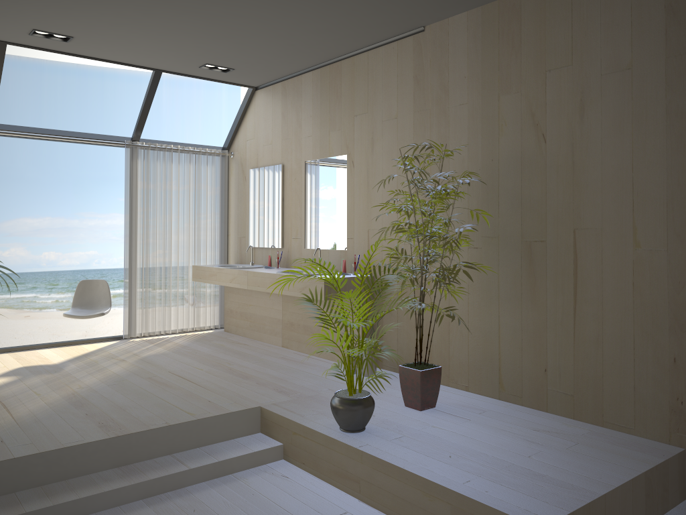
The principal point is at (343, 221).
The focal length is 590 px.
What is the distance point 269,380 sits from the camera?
15.0 ft

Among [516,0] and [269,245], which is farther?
[269,245]

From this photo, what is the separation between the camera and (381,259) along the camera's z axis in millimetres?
4992

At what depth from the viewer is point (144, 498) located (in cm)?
312

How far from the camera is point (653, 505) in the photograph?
2891 millimetres

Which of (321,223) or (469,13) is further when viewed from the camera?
(321,223)

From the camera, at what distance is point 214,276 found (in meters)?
6.19

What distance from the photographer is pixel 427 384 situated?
12.4ft

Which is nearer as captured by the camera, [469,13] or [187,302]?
[469,13]

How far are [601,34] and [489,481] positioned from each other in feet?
8.51

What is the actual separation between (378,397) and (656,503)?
1770 millimetres

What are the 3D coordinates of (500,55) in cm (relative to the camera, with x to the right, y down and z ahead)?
(109, -114, 409)

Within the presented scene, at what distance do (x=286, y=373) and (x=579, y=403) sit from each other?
2247mm

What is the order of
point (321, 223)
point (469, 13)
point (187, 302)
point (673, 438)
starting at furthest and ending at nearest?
1. point (187, 302)
2. point (321, 223)
3. point (469, 13)
4. point (673, 438)

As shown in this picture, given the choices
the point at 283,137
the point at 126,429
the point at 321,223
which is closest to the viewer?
the point at 126,429

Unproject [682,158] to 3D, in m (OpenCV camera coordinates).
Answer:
(1.82, -0.34, 3.17)

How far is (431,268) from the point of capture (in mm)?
4552

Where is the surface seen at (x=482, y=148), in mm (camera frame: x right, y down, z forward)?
(984, -519, 4199)

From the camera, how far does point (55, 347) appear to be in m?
5.84

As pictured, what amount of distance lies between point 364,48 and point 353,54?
0.16 meters

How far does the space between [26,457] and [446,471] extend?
2.11 metres

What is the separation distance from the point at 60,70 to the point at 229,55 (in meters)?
11.9

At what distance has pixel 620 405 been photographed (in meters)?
3.42
